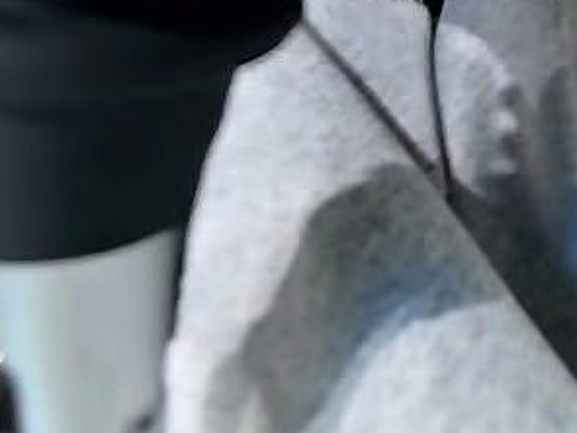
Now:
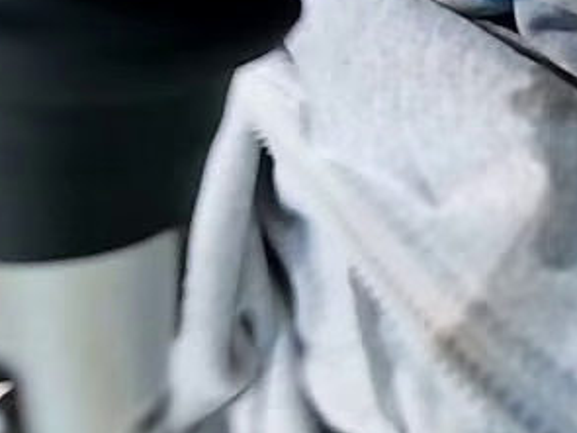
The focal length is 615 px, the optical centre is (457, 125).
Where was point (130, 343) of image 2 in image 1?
on the gripper
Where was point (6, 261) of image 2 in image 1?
on the gripper
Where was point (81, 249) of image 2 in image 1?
on the gripper
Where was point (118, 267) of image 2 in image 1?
on the gripper
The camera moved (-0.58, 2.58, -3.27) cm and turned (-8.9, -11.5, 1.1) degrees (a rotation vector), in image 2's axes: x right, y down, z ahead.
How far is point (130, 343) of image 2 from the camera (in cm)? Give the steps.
Same point in image 1: it moves with the camera, so can't triangulate
Depth ~ 7.1 cm
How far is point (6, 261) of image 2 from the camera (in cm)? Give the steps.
Same point in image 1: it moves with the camera, so can't triangulate
Depth ~ 6.0 cm
